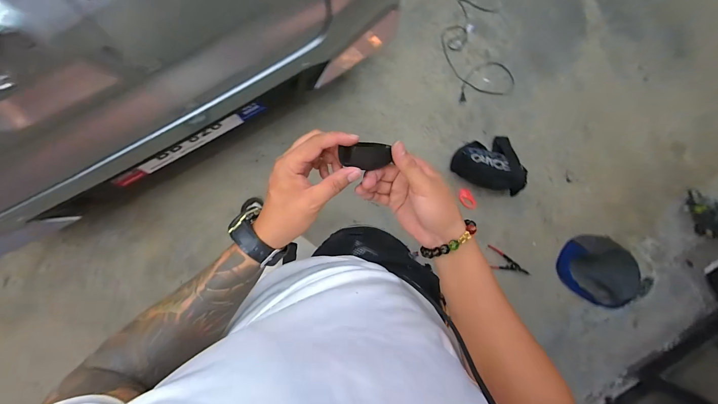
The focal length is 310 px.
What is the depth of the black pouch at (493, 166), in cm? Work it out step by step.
Edges: (450, 169), (526, 169)
True size ~ 34.2 cm
Size in pixels = 526 - 450 = 76 px
Distance = focal length * true size / size in pixels = 310 * 34.2 / 76 = 139.5 cm
